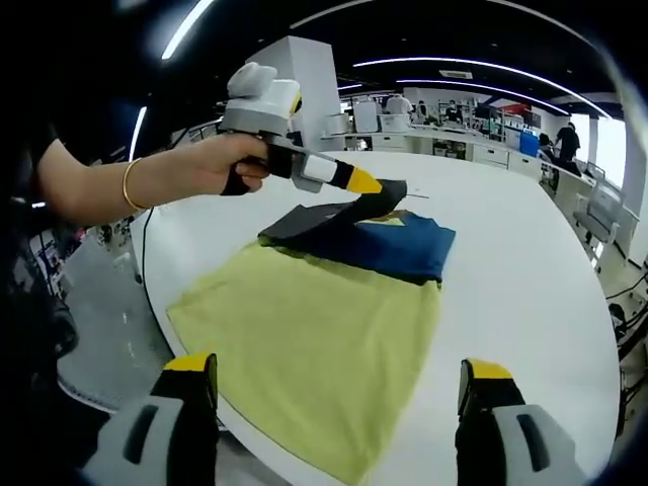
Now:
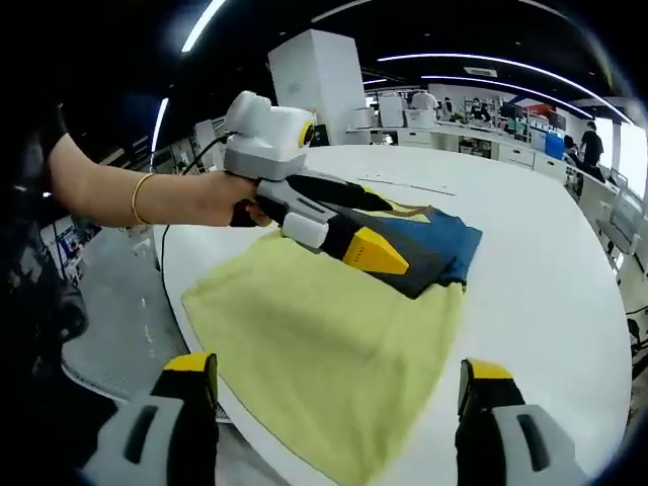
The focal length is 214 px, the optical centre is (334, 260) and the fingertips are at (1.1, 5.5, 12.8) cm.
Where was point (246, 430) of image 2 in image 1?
[239, 433]
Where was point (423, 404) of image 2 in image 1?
[407, 398]
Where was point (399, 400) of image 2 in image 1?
[384, 395]
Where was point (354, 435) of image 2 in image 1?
[346, 431]
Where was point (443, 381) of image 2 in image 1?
[424, 376]
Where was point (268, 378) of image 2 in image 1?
[258, 380]
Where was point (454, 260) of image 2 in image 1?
[429, 259]
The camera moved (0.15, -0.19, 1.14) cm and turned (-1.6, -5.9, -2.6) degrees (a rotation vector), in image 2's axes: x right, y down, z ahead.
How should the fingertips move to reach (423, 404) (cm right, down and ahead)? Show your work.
Same point in image 1: (407, 398)
Lens distortion: too large to triangulate
Depth by eye ~ 13.7 cm
Right of the camera ~ 7.4 cm
Down from the camera ~ 12.0 cm
Offset = (right, down, depth) - fingertips = (7.4, 12.0, 13.7) - (1.1, 5.5, 12.8) = (6.3, 6.5, 0.9) cm
If I closed now, would that point be between the fingertips? no
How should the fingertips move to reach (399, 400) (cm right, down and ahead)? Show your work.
Same point in image 1: (384, 395)
Lens distortion: too large to triangulate
Depth by eye ~ 14.5 cm
Right of the camera ~ 5.4 cm
Down from the camera ~ 11.7 cm
Offset = (right, down, depth) - fingertips = (5.4, 11.7, 14.5) - (1.1, 5.5, 12.8) = (4.3, 6.2, 1.7) cm
If I closed now, would that point be between the fingertips? no
